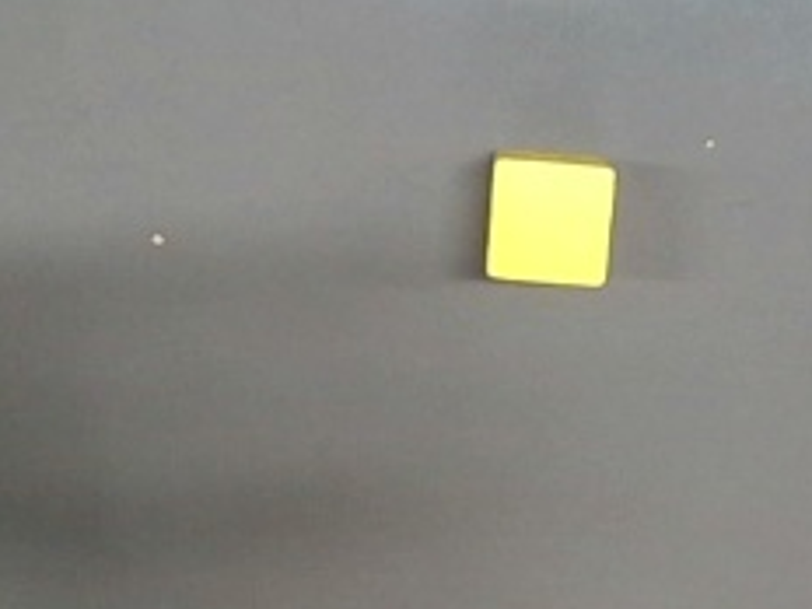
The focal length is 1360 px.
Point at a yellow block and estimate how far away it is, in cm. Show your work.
Location: (547, 197)
Edges: (547, 280), (555, 155)
Apparent span = √((555 - 547)² + (280 - 155)²) = 125 px
Actual span ≈ 5.2 cm
Depth = focal length × actual span / apparent span = 1360 × 5.2 / 125 = 56.6 cm
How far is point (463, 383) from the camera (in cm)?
63.0
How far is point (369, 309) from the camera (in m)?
0.620
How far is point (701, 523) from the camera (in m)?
0.649
